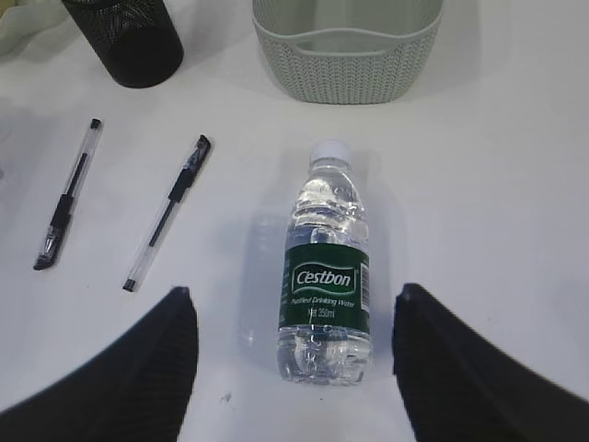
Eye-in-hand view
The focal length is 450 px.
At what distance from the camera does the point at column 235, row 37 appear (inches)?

approximately 18.7 inches

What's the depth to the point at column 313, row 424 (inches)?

approximately 11.9 inches

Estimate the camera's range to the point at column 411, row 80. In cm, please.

approximately 38.9 centimeters

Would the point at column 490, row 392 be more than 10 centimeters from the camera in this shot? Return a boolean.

false

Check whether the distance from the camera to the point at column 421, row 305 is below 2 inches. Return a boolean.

false

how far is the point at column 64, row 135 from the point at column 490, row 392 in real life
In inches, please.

approximately 18.0 inches

